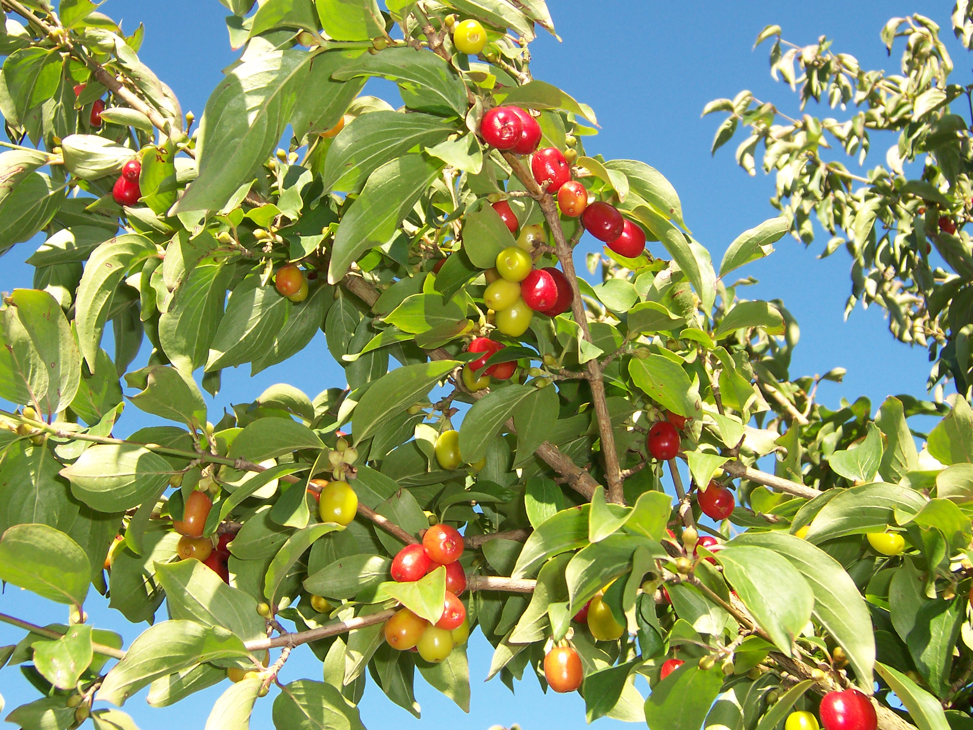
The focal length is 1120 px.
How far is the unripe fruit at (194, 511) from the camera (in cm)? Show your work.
Opposite edges: (199, 491), (185, 536)
Real size ≈ 2.0 cm
Apparent size = √((199 − 185)² + (536 − 491)²) = 47 px
Depth = focal length × real size / apparent size = 1120 × 2.0 / 47 = 47.7 cm
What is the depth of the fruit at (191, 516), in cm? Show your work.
Opposite edges: (200, 491), (185, 536)
Real size ≈ 2.0 cm
Apparent size = √((200 − 185)² + (536 − 491)²) = 47 px
Depth = focal length × real size / apparent size = 1120 × 2.0 / 47 = 47.7 cm
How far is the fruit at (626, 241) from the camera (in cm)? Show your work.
Opposite edges: (637, 225), (617, 254)
Real size ≈ 1.6 cm
Apparent size = √((637 − 617)² + (254 − 225)²) = 35 px
Depth = focal length × real size / apparent size = 1120 × 1.6 / 35 = 51.2 cm
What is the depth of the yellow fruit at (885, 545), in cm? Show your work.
Opposite edges: (868, 540), (905, 542)
Real size ≈ 1.9 cm
Apparent size = √((905 − 868)² + (542 − 540)²) = 37 px
Depth = focal length × real size / apparent size = 1120 × 1.9 / 37 = 57.5 cm
